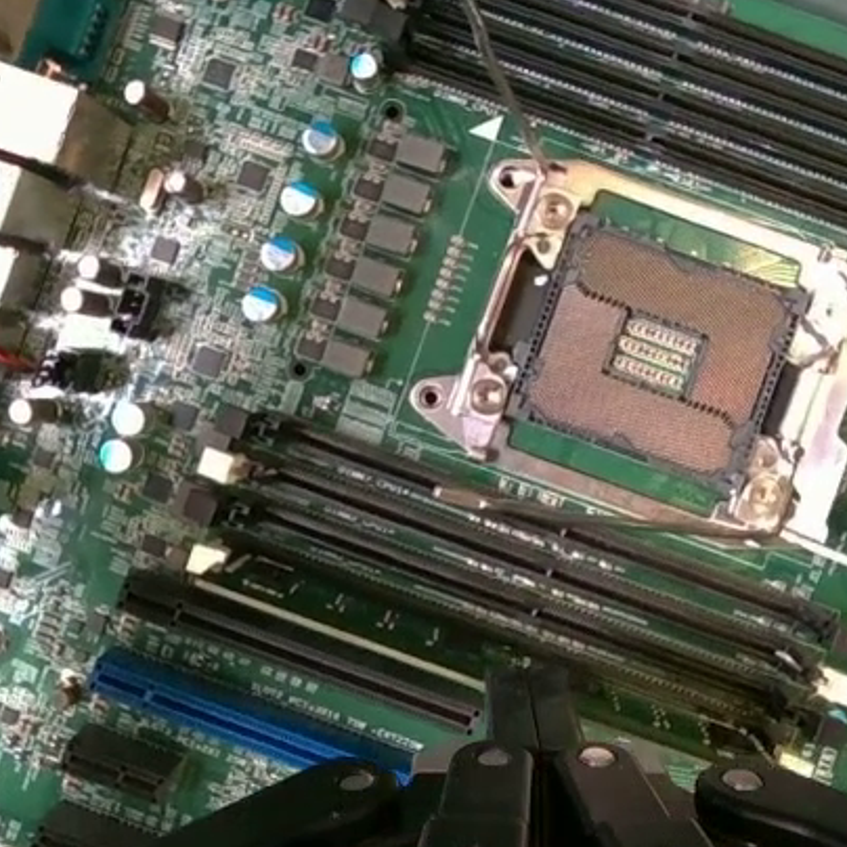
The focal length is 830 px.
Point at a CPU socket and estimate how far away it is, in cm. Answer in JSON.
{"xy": [695, 367], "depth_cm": 19.9}
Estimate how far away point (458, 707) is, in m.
0.19
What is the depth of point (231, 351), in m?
0.20
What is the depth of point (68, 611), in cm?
20.3
